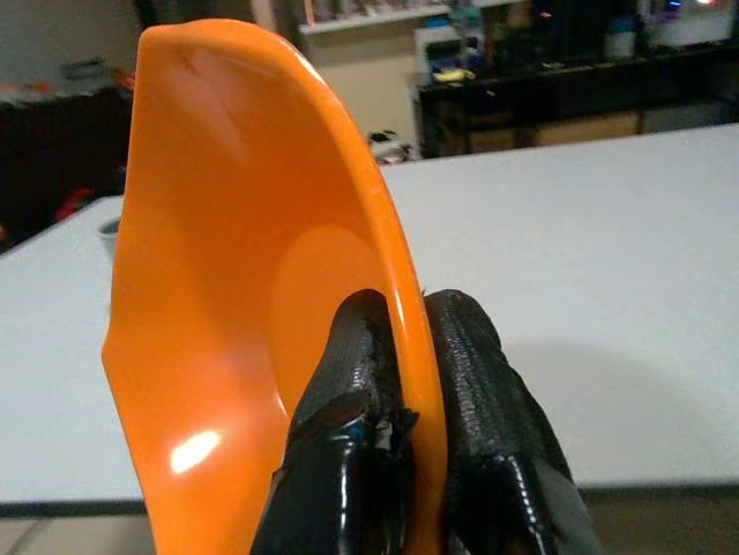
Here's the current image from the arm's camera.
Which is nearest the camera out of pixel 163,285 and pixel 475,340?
The nearer one is pixel 475,340.
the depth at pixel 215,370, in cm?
It's about 19.3 cm away.
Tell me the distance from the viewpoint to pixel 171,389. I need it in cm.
Estimated at 19.2 cm.
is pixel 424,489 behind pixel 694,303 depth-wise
No
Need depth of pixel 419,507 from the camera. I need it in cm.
6.2 cm.
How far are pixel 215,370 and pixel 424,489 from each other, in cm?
I get 14.9 cm.
